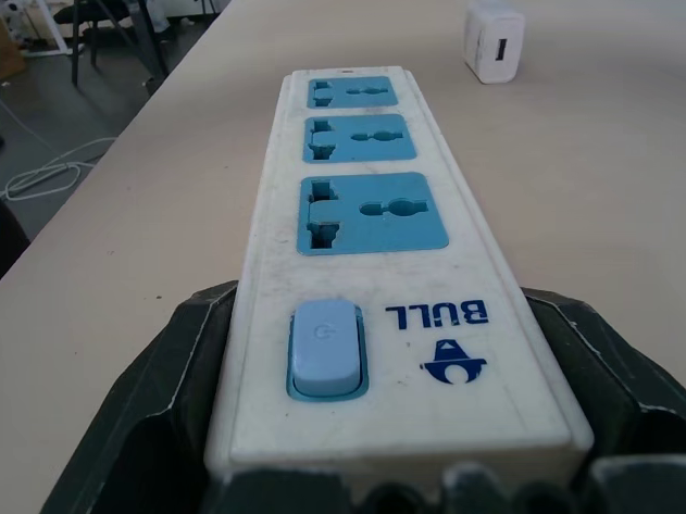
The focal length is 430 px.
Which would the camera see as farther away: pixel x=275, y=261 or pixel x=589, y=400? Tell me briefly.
Probably pixel x=275, y=261.
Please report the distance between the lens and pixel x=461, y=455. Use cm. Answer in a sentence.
I'd estimate 6.1 centimetres.
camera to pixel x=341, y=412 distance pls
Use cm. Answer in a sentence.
Pixel x=341, y=412 sits about 6.4 centimetres away.
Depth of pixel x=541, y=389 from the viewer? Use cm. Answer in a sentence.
That's 6.5 centimetres.
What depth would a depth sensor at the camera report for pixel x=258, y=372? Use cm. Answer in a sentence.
That's 6.9 centimetres.
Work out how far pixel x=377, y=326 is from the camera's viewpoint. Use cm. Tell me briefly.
Maybe 7.5 centimetres.
